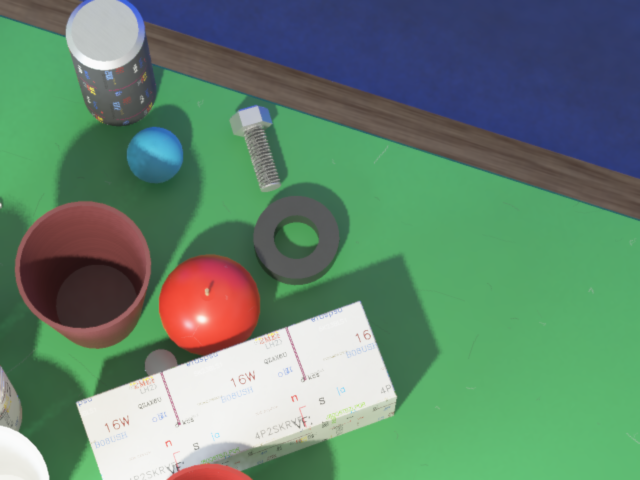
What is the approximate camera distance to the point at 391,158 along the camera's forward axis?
5.809ft

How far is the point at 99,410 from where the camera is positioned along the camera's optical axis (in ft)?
5.42

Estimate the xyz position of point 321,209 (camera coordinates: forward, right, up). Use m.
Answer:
(1.741, 0.001, 0.022)

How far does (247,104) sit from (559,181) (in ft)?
3.23

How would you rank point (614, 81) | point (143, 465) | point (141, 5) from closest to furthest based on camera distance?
point (143, 465) < point (614, 81) < point (141, 5)

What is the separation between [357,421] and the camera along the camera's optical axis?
1.69 meters

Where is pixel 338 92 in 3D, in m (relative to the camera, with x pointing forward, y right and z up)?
(2.738, 0.021, 0.164)

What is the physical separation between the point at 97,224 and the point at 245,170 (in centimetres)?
14.0

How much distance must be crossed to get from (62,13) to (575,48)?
0.65m

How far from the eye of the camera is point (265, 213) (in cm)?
174.0

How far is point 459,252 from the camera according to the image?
5.750 ft

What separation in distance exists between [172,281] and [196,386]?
8.0cm

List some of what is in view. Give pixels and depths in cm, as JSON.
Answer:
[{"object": "cup", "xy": [85, 272], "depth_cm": 174.4}, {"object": "box", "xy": [244, 401], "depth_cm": 165.4}]

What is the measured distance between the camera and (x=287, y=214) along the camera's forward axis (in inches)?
68.50

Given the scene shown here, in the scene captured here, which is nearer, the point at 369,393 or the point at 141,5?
the point at 369,393

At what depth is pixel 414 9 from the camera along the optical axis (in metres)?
2.44

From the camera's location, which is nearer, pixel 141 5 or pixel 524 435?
pixel 524 435

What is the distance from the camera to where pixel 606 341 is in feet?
5.70
